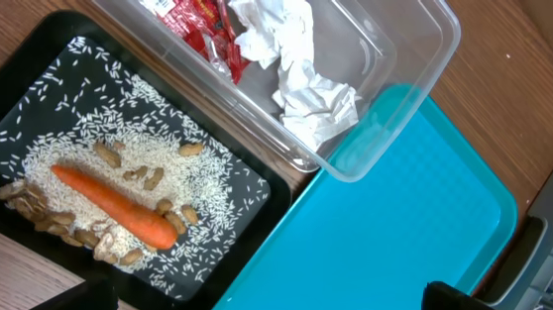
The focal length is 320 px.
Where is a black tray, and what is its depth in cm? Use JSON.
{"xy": [6, 114], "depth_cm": 28.5}
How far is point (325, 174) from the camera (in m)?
0.381
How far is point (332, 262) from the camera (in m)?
0.403
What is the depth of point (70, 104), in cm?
29.9
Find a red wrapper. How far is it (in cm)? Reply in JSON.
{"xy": [200, 21], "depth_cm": 30.5}
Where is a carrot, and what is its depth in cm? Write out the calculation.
Position in the image: (115, 202)
Edge pixels: (69, 166), (173, 244)
Size in the image = √((173 − 69)² + (244 − 166)²) = 130 px
Real size ≈ 12.1 cm
Distance = focal length × real size ÷ size in the image = 320 × 12.1 ÷ 130 = 29.8 cm
